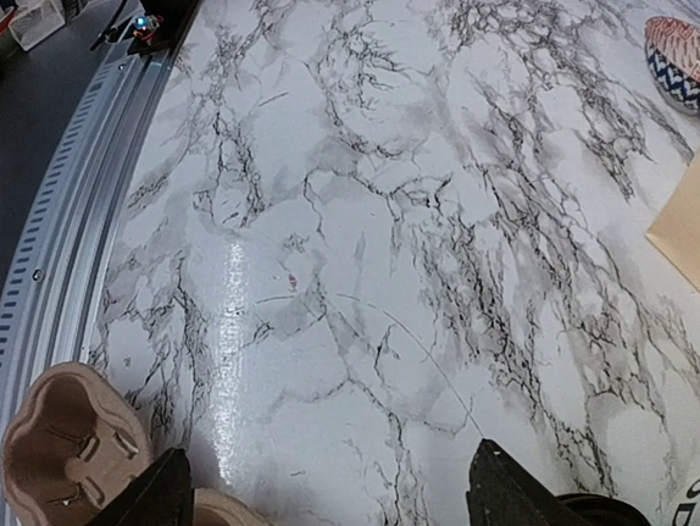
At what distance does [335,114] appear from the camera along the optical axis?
0.320 meters

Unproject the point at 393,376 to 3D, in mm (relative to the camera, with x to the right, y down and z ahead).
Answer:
(24, 61, 220)

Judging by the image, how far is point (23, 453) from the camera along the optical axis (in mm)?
179

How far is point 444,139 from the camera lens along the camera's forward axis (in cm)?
29.5

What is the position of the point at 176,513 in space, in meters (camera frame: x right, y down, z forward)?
(-0.040, 0.058, 0.080)

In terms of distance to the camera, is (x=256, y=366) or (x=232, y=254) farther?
(x=232, y=254)

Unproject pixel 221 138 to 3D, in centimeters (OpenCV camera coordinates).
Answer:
(-10.4, -10.2, 32.2)

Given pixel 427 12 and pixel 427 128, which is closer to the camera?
pixel 427 128

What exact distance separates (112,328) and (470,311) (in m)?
0.230

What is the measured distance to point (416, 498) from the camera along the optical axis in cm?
18.8

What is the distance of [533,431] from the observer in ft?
0.644

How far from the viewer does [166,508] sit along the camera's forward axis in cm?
7.6

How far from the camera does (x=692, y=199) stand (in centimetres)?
18.8

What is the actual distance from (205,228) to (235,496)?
0.176m

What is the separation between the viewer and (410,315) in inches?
9.27

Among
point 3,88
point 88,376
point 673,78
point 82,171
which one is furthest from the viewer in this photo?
point 3,88

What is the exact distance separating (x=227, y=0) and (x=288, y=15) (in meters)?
0.120

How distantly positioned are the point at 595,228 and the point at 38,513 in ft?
1.238

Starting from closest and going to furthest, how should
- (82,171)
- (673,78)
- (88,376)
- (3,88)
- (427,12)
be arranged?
1. (88,376)
2. (673,78)
3. (82,171)
4. (427,12)
5. (3,88)

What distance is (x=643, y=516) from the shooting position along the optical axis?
0.457 feet

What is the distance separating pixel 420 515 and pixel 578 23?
1.556 feet

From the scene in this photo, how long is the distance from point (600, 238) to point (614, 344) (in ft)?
0.235

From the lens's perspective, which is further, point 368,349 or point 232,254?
point 232,254
